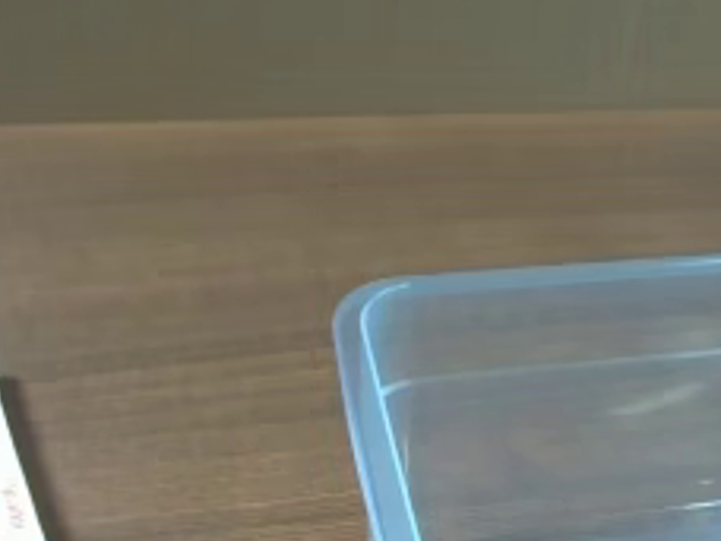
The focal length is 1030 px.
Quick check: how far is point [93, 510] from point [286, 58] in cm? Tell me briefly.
Roughly 33.1 cm in a straight line.

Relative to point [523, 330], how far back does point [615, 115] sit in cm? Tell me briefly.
Just about 35.1 cm.

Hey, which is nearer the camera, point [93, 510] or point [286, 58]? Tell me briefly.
It looks like point [93, 510] is nearer.

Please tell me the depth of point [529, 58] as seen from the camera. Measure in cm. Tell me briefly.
Roughly 62.8 cm.

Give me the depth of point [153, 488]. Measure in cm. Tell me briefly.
36.1 cm from the camera.

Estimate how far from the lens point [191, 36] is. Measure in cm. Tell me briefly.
59.4 cm.

